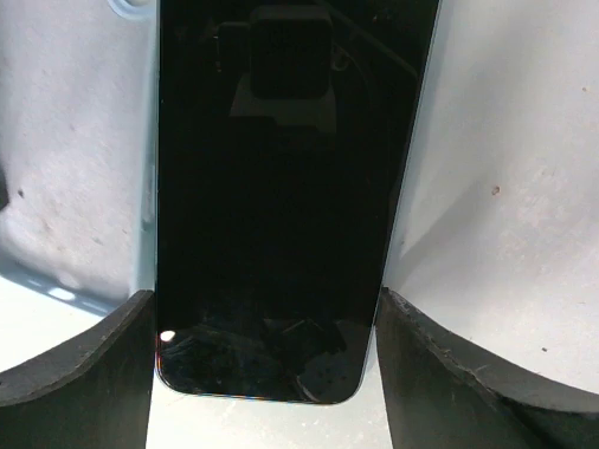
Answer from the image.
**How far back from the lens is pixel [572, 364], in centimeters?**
It's about 14.7 cm away.

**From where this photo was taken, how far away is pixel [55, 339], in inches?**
The depth is 7.8 in.

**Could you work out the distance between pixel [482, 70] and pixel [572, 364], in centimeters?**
Roughly 9.4 cm in a straight line.

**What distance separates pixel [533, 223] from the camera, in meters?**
Estimated at 0.138 m.

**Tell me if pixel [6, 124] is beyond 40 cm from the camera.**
No

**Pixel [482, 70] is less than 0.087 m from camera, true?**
No

